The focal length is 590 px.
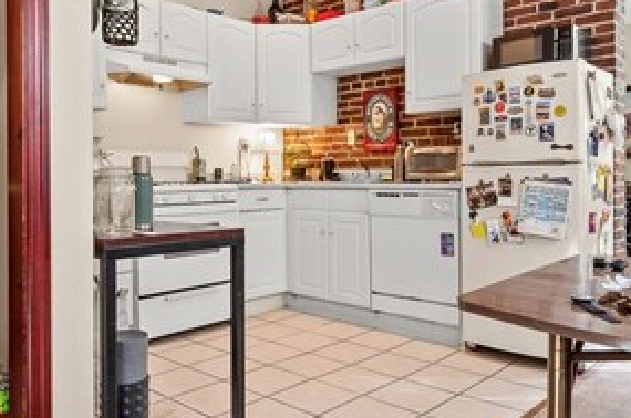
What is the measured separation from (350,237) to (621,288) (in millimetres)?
2526

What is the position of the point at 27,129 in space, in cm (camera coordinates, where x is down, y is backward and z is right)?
(-23, -163, -81)

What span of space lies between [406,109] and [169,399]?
2.33m

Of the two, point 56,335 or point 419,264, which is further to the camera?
point 419,264

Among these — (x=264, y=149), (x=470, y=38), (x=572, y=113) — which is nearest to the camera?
(x=572, y=113)

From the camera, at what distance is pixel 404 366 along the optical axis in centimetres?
309

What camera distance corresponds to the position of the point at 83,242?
70.1 inches

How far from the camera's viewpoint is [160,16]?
3.68 m

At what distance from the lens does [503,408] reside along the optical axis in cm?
255

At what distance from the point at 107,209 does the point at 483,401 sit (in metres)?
1.76

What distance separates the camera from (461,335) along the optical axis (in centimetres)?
337

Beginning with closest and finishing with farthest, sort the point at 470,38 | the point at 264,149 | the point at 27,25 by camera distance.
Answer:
1. the point at 27,25
2. the point at 470,38
3. the point at 264,149

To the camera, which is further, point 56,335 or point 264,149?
point 264,149

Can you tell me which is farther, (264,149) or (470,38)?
(264,149)

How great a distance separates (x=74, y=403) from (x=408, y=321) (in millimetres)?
2231

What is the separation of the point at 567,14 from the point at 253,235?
237cm

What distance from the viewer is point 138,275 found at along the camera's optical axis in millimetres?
3106

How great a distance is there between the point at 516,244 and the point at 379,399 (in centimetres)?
109

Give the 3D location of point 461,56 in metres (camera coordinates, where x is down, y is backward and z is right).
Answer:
(-0.94, -3.56, 0.89)

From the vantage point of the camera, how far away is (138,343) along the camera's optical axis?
2.00m

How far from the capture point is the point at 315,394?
2.68m

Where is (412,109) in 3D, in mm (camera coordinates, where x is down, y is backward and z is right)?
(-658, -3829, 631)

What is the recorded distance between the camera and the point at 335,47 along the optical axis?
13.8ft
